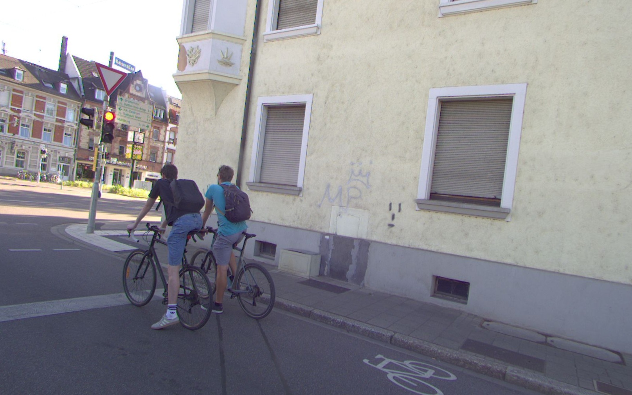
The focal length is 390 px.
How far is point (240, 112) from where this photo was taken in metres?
9.30

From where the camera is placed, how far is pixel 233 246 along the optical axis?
512cm

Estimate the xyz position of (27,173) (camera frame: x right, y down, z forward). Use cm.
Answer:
(-3710, -298, 5072)

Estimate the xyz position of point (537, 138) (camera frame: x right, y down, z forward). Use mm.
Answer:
(3415, -873, 5890)

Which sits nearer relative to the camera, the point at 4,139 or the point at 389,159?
the point at 389,159

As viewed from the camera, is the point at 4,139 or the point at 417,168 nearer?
the point at 417,168

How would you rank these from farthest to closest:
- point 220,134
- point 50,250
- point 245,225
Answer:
point 220,134
point 50,250
point 245,225

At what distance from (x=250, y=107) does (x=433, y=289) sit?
5.62 meters

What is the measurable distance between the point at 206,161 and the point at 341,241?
14.2 feet

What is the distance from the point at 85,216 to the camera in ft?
47.6

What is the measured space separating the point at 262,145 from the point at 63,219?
8.11 m

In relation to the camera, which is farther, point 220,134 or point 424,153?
point 220,134

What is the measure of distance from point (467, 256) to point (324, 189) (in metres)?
3.01

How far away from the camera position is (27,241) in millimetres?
8371

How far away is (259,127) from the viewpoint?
8909 mm

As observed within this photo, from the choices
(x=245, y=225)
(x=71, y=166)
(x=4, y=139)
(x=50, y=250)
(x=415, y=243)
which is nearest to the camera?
(x=245, y=225)

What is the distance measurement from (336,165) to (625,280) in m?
4.92

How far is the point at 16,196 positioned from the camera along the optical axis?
61.4 ft

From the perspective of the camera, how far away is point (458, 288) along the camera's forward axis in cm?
879

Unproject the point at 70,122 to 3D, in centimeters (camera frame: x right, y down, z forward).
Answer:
(-3410, -1005, 5480)

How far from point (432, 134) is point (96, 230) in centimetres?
939

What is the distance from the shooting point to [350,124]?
301 inches

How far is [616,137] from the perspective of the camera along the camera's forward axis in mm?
5375
